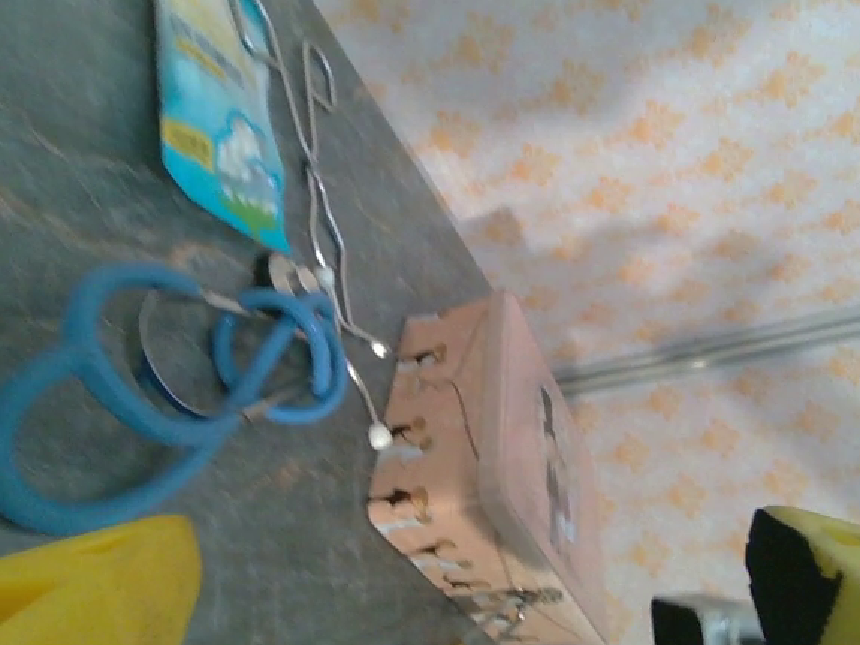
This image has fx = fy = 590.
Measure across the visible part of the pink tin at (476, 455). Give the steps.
True size ≈ 26.0 cm
Edges: (461, 308), (495, 640)
Size in pixels = √((495 − 461)² + (640 − 308)²) = 334 px
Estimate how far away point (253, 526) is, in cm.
25.6
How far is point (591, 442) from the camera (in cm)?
89.3
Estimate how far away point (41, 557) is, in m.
0.08
